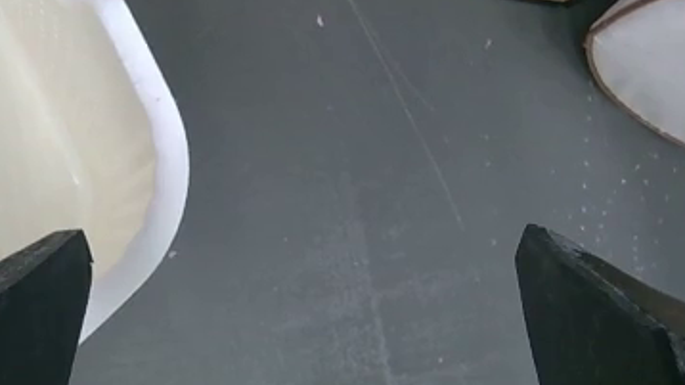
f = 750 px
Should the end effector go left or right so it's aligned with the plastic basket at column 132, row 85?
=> Left
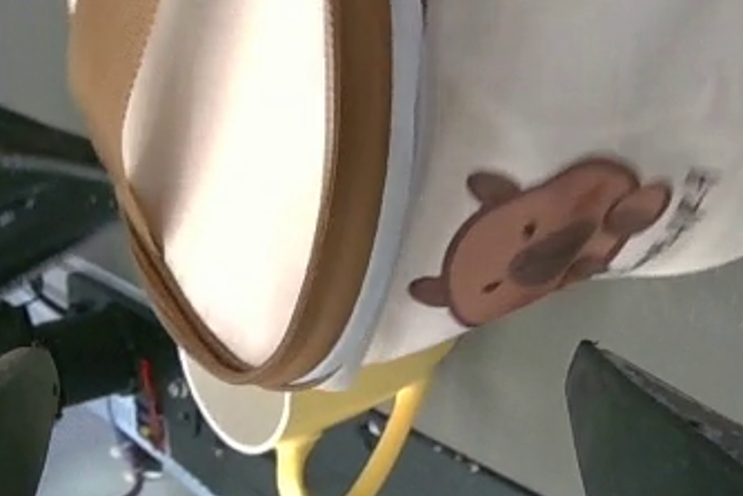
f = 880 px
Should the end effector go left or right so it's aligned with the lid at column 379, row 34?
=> Right
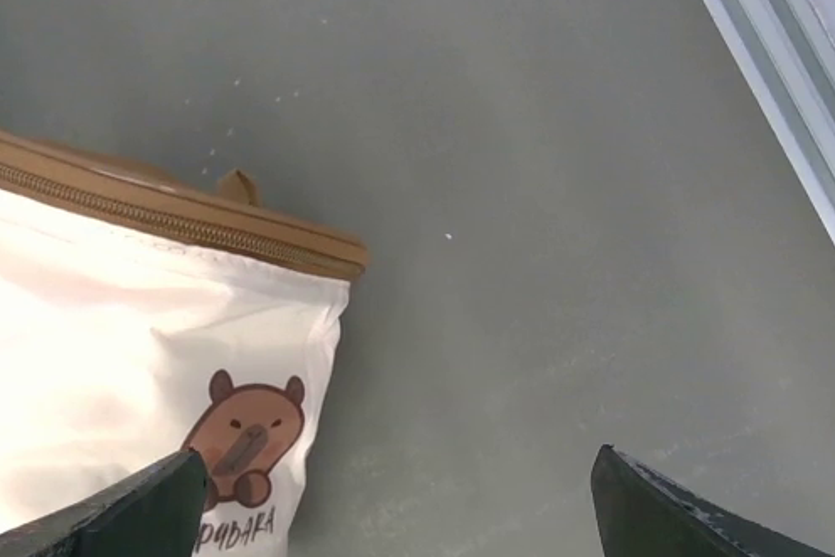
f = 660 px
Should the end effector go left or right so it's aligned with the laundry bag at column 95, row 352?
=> Left
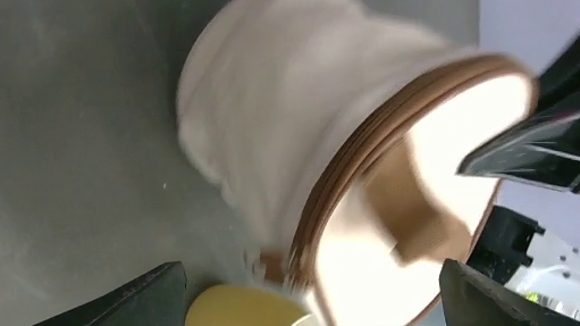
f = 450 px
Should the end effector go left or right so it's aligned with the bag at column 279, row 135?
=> Left
